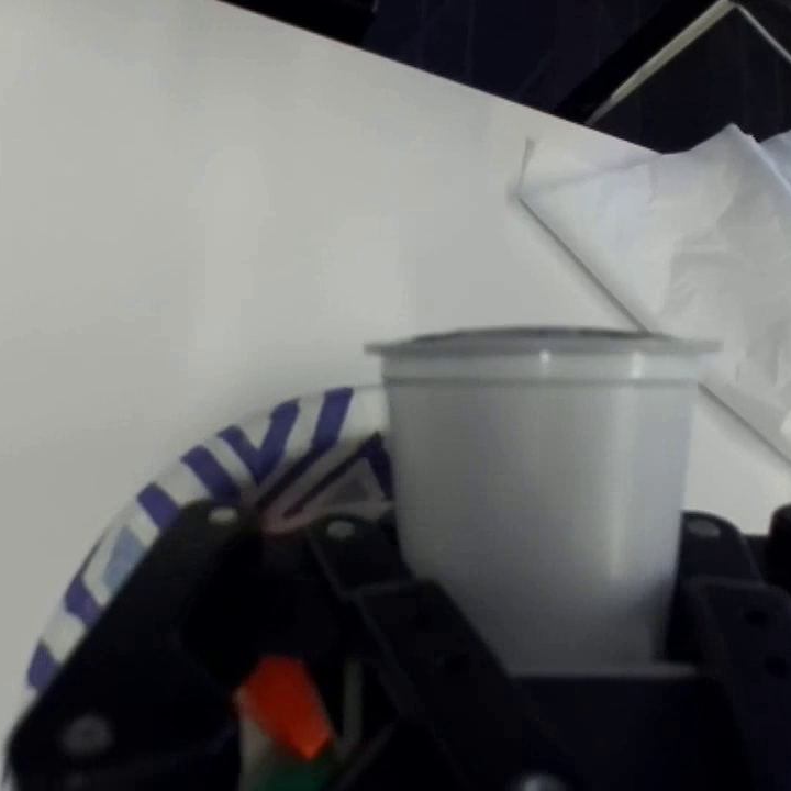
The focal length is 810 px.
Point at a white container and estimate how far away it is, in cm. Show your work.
Location: (541, 413)
Edge pixels: (397, 500), (682, 500)
Apparent size = 682 - 397 = 285 px
Real size ≈ 4.2 cm
Depth = focal length × real size / apparent size = 810 × 4.2 / 285 = 11.9 cm
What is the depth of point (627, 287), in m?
0.237
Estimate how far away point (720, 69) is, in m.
1.362
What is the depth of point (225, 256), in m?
0.200
